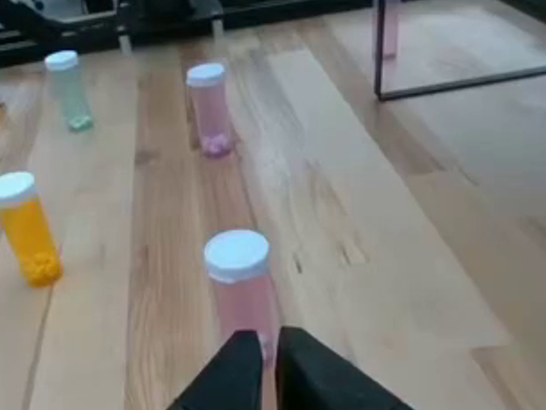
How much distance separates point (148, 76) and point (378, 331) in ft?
1.331

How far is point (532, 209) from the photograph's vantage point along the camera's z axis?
0.347 m

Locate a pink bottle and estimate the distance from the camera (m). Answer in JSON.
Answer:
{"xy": [237, 295], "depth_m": 0.230}

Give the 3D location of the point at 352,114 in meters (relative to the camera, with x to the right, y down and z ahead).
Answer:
(0.061, -0.070, 0.472)

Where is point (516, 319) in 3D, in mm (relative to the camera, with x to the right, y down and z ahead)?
(111, 53, 275)

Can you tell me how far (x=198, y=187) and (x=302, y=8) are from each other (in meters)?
0.382

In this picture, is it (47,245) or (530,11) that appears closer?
(47,245)

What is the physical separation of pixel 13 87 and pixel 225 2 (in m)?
0.268

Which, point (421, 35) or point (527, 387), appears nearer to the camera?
point (527, 387)

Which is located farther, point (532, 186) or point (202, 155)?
point (202, 155)

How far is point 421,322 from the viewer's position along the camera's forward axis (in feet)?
0.908

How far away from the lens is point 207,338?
0.276 m

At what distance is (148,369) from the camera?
262 millimetres

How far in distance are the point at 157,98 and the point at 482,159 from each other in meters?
0.290

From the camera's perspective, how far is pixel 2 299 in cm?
31.0

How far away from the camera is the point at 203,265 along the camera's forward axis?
0.325 meters

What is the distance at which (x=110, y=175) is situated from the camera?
42.2 centimetres

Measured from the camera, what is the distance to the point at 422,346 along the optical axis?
0.868 ft
